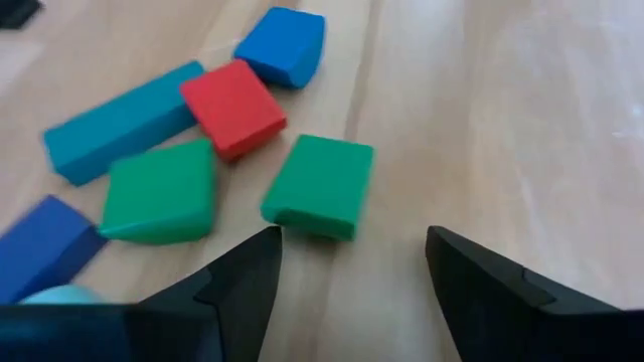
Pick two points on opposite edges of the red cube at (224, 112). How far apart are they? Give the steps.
True size ≈ 2.9 cm
Opposite edges: (202, 126), (265, 88)
Size in pixels = √((265 − 202)² + (126 − 88)²) = 74 px
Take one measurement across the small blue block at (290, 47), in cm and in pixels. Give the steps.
True size ≈ 3.5 cm
Opposite edges: (247, 37), (320, 55)
Size in pixels = √((320 − 247)² + (55 − 37)²) = 75 px
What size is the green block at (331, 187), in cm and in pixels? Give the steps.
True size ≈ 3.1 cm
Opposite edges: (277, 174), (365, 196)
Size in pixels = √((365 − 277)² + (196 − 174)²) = 91 px
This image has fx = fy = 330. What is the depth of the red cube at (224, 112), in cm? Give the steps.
Depth = focal length × true size / size in pixels = 330 × 2.9 / 74 = 12.9 cm
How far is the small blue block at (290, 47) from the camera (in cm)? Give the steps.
Depth = focal length × true size / size in pixels = 330 × 3.5 / 75 = 15.4 cm
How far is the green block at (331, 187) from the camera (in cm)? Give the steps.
Depth = focal length × true size / size in pixels = 330 × 3.1 / 91 = 11.2 cm
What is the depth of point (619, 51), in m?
0.159
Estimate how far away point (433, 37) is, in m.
0.173
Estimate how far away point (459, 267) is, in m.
0.084
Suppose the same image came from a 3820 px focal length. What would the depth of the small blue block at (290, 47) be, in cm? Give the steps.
Depth = focal length × true size / size in pixels = 3820 × 3.5 / 75 = 178.3 cm
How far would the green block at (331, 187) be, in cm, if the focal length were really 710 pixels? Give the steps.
Depth = focal length × true size / size in pixels = 710 × 3.1 / 91 = 24.2 cm
